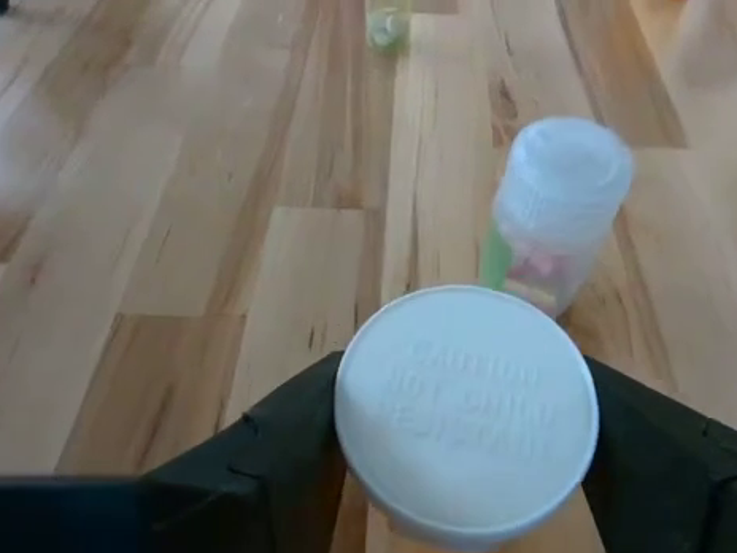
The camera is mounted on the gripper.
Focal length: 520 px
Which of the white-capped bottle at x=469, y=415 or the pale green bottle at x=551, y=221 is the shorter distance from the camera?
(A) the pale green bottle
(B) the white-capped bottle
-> B
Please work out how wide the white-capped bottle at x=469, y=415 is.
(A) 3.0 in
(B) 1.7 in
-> B
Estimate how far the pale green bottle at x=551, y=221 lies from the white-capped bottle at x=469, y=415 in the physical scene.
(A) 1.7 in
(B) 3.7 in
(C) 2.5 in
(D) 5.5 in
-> C
